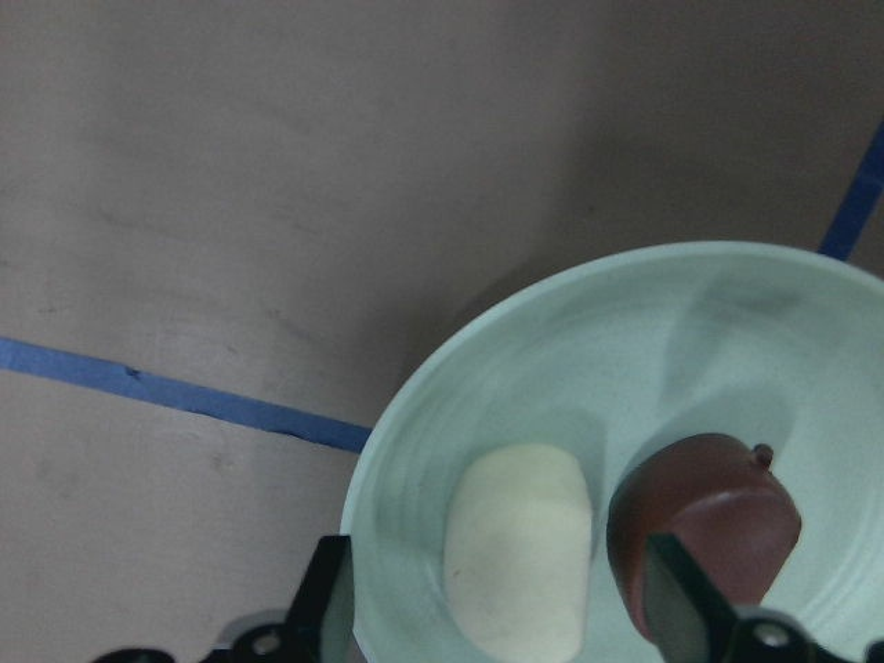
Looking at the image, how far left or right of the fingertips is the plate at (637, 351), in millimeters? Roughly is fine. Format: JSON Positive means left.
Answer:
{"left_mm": -45}
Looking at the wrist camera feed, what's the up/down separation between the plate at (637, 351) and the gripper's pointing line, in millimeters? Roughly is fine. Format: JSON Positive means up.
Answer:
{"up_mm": 49}
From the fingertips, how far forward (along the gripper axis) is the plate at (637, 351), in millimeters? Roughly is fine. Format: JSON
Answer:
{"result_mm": 37}
